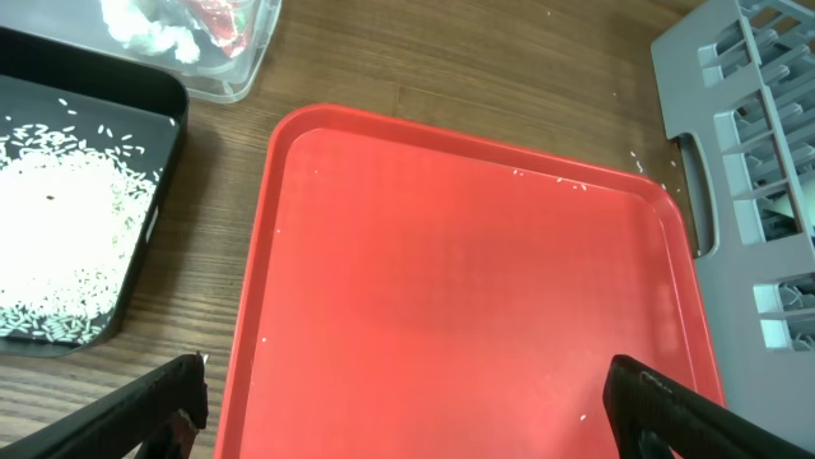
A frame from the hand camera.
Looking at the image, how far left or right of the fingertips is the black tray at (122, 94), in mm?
left: 199
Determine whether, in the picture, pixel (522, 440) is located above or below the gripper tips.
below
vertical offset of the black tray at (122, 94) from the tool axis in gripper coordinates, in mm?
up: 32
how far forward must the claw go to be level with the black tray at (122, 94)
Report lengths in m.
0.228
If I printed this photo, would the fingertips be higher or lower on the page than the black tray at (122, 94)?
lower
